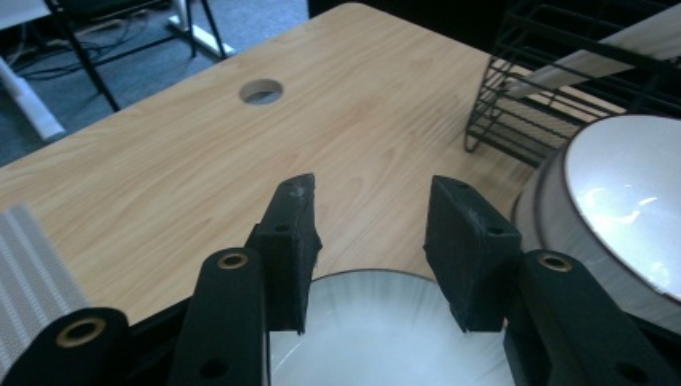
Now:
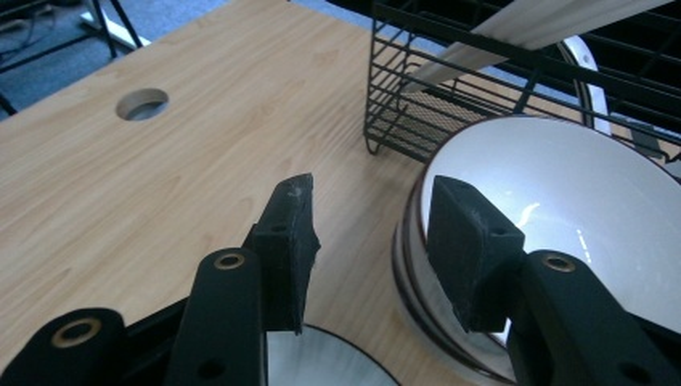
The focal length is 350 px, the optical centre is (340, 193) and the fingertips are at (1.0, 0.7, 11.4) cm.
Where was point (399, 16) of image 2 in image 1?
[523, 24]
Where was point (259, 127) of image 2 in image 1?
[364, 120]
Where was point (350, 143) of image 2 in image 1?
[448, 141]
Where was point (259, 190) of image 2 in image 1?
[366, 172]
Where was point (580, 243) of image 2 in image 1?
out of view
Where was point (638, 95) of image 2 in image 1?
out of view
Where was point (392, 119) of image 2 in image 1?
[488, 124]
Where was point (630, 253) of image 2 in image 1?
out of view
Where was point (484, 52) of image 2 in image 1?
[609, 60]
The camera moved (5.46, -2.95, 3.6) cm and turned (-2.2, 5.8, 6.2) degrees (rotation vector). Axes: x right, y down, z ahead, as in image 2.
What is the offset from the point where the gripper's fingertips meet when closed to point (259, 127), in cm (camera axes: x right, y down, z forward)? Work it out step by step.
Same point in image 1: (364, 120)
Lens distortion: small
Without the rotation = (364, 120) rotated by (2.2, -5.8, -6.2) degrees = (320, 106)
Disparity in x = 320 − 259 = 61 px
Pixels from centre = 320 − 340 = -20 px
Depth = (focal length × move right − pixels from centre × move ahead) ÷ disparity = (350 × 5.46 − (-20) × 3.6) ÷ 61 = (1911 − (-72)) ÷ 61 = 1983 ÷ 61 = 32.5 cm
Right of the camera = (x − centre x) × depth ÷ focal length = (259 − 340) × 32.5 ÷ 350 = -7.5 cm
Down from the camera = (y − centre y) × depth ÷ focal length = (127 − 193) × 32.5 ÷ 350 = -6.1 cm
Offset = (right, down, depth) − fingertips = (-7.5, -6.1, 32.5) − (1.0, 0.7, 11.4) = (-8.5, -6.8, 21.1) cm
Between the fingers? no
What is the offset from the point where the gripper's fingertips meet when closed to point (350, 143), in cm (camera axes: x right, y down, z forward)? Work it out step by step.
Same point in image 1: (448, 141)
Lens distortion: small
Without the rotation = (448, 141) rotated by (2.2, -5.8, -6.2) degrees = (404, 119)
Disparity in x = 404 − 350 = 54 px
Pixels from centre = 404 − 340 = 64 px
Depth = (focal length × move right − pixels from centre × move ahead) ÷ disparity = (350 × 5.46 − 64 × 3.6) ÷ 54 = (1911 − 230.4) ÷ 54 = 1680.6 ÷ 54 = 31.1 cm
Right of the camera = (x − centre x) × depth ÷ focal length = (350 − 340) × 31.1 ÷ 350 = 0.9 cm
Down from the camera = (y − centre y) × depth ÷ focal length = (143 − 193) × 31.1 ÷ 350 = -4.4 cm
Offset = (right, down, depth) − fingertips = (0.9, -4.4, 31.1) − (1.0, 0.7, 11.4) = (-0.1, -5.1, 19.7) cm
Between the fingers? no
